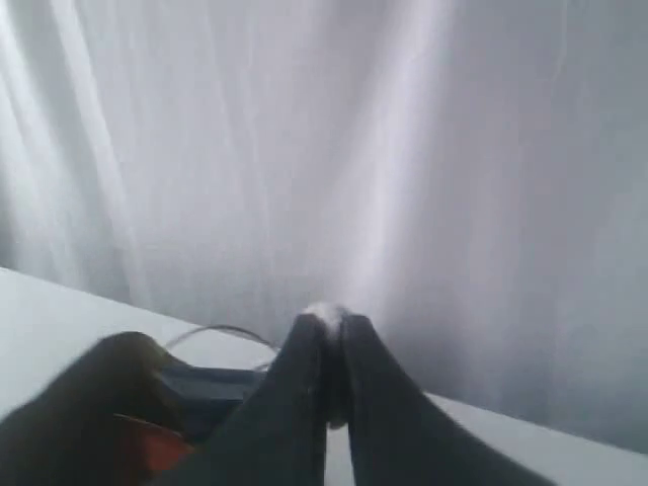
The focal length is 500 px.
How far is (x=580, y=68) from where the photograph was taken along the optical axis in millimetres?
550

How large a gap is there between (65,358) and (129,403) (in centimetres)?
49.2

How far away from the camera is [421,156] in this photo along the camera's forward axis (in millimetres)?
665

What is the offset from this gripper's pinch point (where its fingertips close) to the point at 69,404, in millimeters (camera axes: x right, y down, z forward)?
(-184, 97, 242)

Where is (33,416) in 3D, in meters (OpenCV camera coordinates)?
(-0.199, 0.134, 0.346)

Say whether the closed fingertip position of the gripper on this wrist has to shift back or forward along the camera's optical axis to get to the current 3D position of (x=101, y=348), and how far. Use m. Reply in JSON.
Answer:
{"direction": "forward", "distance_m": 0.278}

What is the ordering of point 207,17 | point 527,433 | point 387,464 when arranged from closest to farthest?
point 387,464, point 527,433, point 207,17

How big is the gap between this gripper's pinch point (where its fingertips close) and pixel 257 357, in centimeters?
70.5

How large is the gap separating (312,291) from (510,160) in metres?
0.40

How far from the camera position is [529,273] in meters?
0.66

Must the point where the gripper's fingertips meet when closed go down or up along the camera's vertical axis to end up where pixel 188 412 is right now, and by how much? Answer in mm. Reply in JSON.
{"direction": "down", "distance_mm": 80}

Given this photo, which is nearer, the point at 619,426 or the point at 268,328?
the point at 619,426

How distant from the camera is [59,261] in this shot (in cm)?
118.7

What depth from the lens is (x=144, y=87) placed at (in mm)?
847

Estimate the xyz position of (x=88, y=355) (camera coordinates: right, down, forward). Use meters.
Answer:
(-0.182, 0.104, 0.392)

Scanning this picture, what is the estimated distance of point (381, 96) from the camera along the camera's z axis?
2.173 ft

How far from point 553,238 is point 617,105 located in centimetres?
17.1

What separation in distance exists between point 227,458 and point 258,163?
0.75 meters

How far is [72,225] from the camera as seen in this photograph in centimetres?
110.4

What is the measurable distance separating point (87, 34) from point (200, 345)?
0.56 meters

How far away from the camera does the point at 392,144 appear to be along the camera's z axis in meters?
0.68

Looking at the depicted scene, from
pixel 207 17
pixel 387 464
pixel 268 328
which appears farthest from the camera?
pixel 268 328

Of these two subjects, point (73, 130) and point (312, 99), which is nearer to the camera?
point (312, 99)

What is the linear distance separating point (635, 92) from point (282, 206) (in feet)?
1.63

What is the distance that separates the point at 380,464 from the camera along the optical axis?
0.06 meters

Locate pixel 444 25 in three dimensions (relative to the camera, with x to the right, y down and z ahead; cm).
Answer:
(14.4, -23.2, 59.4)
